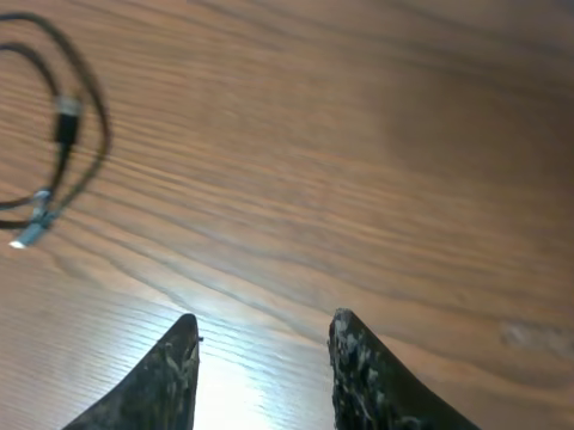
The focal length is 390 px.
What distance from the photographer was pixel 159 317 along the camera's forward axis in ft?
0.884

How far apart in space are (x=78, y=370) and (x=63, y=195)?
0.130m

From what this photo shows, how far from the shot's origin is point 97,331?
27.2 centimetres

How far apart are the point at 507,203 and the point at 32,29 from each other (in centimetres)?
35.5

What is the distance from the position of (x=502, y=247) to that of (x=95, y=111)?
0.960ft

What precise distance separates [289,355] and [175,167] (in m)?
0.152

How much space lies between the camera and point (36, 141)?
0.275m

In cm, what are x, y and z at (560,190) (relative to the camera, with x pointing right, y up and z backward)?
(17.0, 1.5, -25.3)

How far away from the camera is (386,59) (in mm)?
259

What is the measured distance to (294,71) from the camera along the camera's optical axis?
262 millimetres

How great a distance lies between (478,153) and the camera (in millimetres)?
256

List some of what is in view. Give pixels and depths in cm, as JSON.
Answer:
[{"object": "plugs", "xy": [67, 120], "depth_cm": 27.3}]

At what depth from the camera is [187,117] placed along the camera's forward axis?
0.267 metres

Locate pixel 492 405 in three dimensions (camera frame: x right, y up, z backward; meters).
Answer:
(0.130, -0.122, -0.256)

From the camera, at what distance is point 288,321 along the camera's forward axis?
26.4cm

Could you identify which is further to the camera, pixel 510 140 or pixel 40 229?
pixel 40 229
